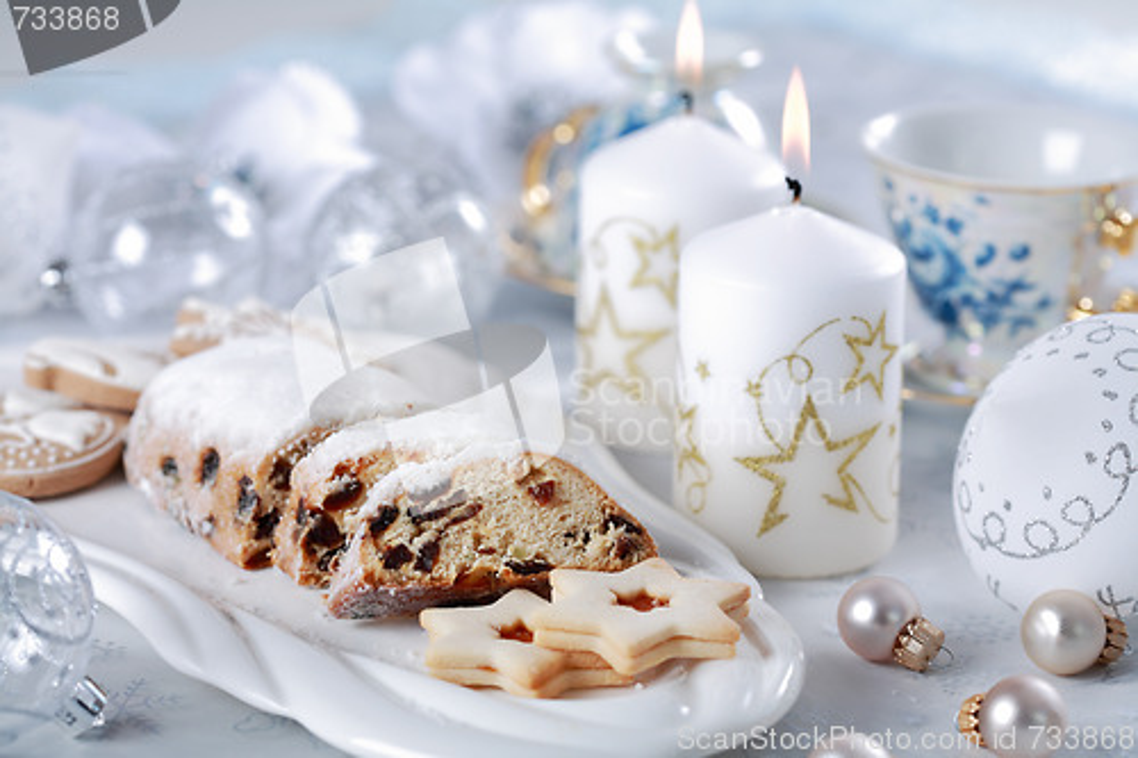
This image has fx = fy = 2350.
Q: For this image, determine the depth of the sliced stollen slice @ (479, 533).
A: Depth: 25 inches.
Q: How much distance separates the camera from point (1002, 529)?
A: That's 25 inches.
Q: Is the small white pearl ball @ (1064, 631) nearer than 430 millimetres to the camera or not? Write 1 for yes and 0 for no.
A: 0
